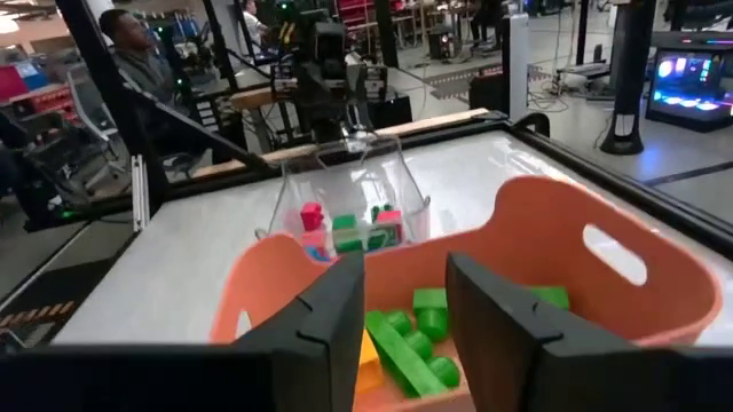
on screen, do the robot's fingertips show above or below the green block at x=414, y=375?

above

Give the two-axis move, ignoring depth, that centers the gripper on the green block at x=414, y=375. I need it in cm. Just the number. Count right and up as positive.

2.4, -15.9

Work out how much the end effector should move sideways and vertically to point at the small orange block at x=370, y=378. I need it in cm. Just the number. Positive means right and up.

-0.9, -17.6

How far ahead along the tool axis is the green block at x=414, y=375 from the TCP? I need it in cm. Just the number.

11.8

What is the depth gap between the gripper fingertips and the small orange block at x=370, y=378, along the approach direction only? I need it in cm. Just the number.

13.2

